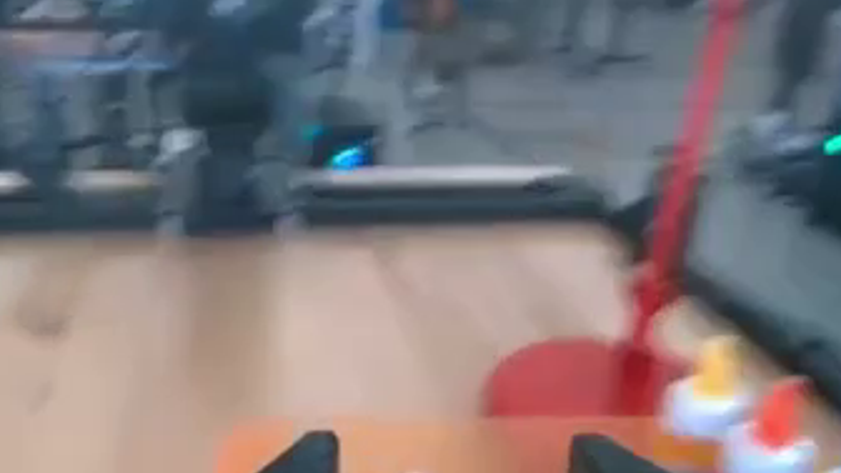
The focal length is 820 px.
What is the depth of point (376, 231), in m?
0.781
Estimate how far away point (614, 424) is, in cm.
37.8
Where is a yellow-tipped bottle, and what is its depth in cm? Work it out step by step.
Location: (704, 399)
Opposite edges: (672, 385), (733, 424)
Span in the image = sqrt((733 - 672)^2 + (424 - 385)^2) = 72 px
True span: about 3.0 cm
Distance from the camera = focal length * true span / span in the image = 820 * 3.0 / 72 = 34.2 cm
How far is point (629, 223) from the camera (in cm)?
80.1
